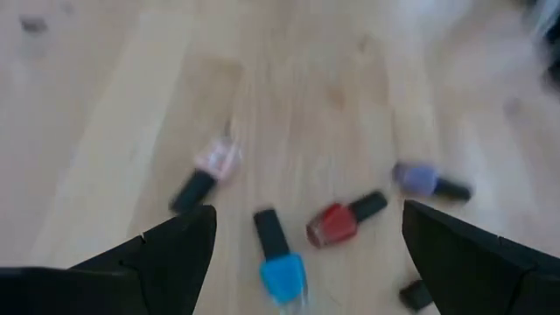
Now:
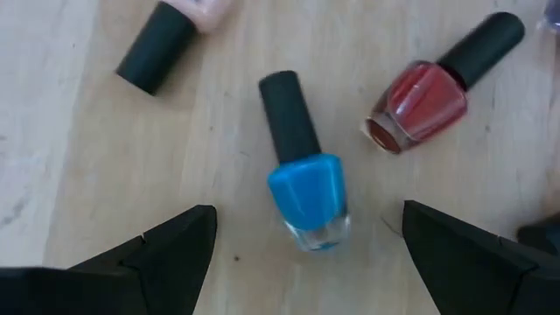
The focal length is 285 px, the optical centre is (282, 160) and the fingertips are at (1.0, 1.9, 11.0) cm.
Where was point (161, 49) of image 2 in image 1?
[197, 193]
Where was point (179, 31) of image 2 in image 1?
[207, 183]
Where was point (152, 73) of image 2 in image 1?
[190, 205]
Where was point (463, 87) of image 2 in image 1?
[357, 220]
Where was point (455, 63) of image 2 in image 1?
[352, 207]
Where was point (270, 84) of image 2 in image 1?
[261, 216]
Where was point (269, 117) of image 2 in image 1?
[260, 234]
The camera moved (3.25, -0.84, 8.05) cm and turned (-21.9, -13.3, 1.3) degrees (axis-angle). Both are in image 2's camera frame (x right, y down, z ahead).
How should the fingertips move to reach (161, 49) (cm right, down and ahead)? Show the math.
Match in image 1: (197, 193)
Lens distortion: small
Corrected for the turn = (197, 193) rotated by (21.9, 13.3, -1.3) degrees = (264, 84)
Disparity in x = 264 − 161 = 103 px
Pixels from centre = 264 − 282 = -18 px
Depth = (focal length × move right − pixels from centre × move ahead) ÷ disparity = (285 × 3.25 − (-18) × 8.05) ÷ 103 = (926.25 − (-144.9)) ÷ 103 = 1071.15 ÷ 103 = 10.4 cm
Right of the camera = (x − centre x) × depth ÷ focal length = (161 − 282) × 10.4 ÷ 285 = -4.4 cm
Down from the camera = (y − centre y) × depth ÷ focal length = (49 − 160) × 10.4 ÷ 285 = -4.1 cm
From the fingertips = (right, down, depth) − fingertips = (-4.4, -4.1, 10.4) − (1.0, 1.9, 11.0) = (-5.4, -6.0, -0.6) cm
Between the fingers? no
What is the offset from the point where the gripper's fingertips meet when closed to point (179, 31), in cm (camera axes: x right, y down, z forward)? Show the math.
Match in image 1: (207, 183)
Lens distortion: small
Corrected for the turn = (207, 183) rotated by (21.9, 13.3, -1.3) degrees = (273, 73)
Disparity in x = 273 − 179 = 94 px
Pixels from centre = 273 − 282 = -9 px
Depth = (focal length × move right − pixels from centre × move ahead) ÷ disparity = (285 × 3.25 − (-9) × 8.05) ÷ 94 = (926.25 − (-72.45)) ÷ 94 = 998.7 ÷ 94 = 10.6 cm
Right of the camera = (x − centre x) × depth ÷ focal length = (179 − 282) × 10.6 ÷ 285 = -3.8 cm
Down from the camera = (y − centre y) × depth ÷ focal length = (31 − 160) × 10.6 ÷ 285 = -4.8 cm
From the fingertips = (right, down, depth) − fingertips = (-3.8, -4.8, 10.6) − (1.0, 1.9, 11.0) = (-4.8, -6.7, -0.4) cm
Between the fingers? no
